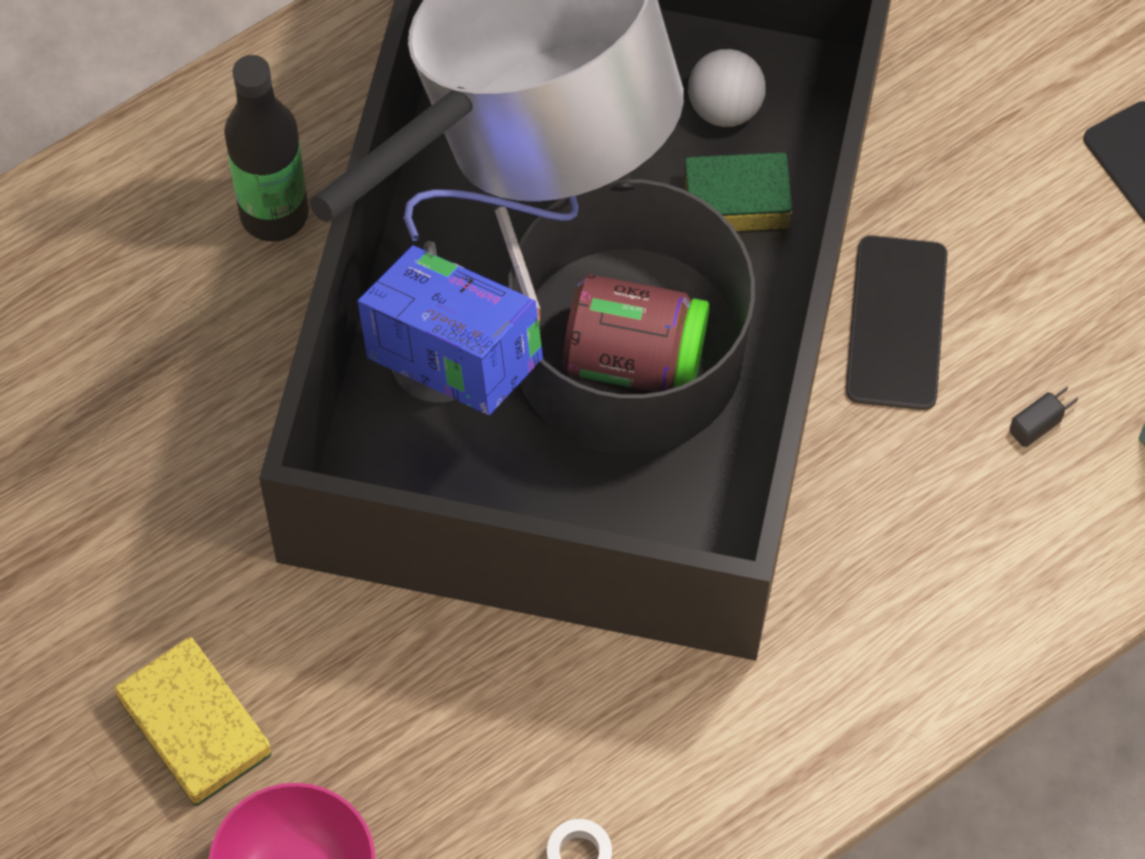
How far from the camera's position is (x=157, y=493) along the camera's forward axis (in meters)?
2.640

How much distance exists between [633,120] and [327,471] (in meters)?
0.396

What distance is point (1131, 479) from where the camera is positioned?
104.36 inches

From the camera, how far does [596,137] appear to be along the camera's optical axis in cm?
250.4

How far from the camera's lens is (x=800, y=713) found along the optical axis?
8.407 ft

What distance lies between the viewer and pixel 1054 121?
2.794m

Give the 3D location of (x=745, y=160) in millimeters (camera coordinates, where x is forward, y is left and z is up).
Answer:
(2733, -148, 230)

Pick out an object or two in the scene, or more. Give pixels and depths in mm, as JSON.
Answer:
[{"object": "sponge", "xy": [743, 188], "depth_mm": 2721}, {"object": "pencil", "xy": [515, 254], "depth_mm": 2592}]

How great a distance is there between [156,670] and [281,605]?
118mm

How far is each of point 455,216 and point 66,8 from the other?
987 mm

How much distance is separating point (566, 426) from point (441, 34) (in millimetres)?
336

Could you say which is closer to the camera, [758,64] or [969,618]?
[969,618]

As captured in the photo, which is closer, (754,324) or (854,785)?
(854,785)

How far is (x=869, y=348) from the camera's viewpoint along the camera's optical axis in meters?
2.691

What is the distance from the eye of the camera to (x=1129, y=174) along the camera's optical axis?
2.763 m

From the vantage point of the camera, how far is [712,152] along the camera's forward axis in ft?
9.107

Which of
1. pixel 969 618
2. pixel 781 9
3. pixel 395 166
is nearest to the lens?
pixel 395 166

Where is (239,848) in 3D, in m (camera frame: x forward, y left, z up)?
(2.496, 0.260, -0.327)
